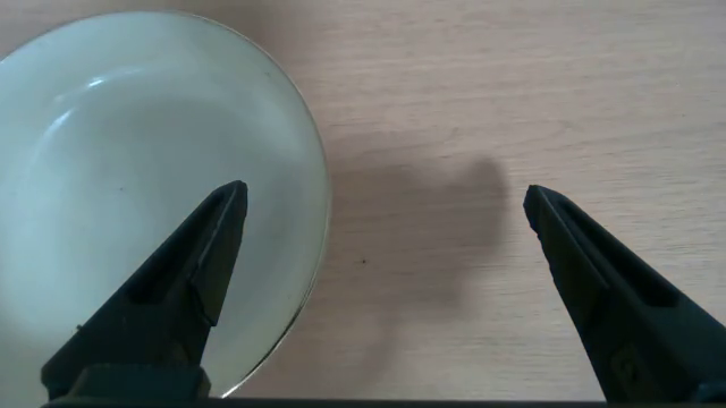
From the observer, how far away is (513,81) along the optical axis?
0.15 m

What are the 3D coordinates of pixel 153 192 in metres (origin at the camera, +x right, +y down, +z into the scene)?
(-0.081, -0.004, 0.145)

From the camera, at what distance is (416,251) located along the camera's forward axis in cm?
13.9

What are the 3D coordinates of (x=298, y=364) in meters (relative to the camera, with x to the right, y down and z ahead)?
(-0.022, 0.057, 0.131)

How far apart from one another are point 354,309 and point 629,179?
117mm

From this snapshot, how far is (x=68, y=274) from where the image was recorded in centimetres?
14.2

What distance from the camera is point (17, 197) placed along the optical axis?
14.3cm

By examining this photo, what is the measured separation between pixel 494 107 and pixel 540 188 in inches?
1.87

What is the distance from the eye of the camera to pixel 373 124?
150 mm

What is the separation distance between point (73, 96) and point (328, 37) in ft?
0.34

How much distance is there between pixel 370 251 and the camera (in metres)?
0.14

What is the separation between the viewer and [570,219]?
4.10 inches

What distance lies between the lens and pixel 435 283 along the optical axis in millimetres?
136

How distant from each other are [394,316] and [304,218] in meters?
0.05

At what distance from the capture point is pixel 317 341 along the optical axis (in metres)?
0.13

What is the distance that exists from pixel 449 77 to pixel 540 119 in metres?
0.04

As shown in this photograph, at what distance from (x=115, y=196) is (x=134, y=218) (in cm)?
1.2

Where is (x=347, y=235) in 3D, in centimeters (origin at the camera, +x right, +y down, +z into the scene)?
(-0.5, 1.2, 14.0)
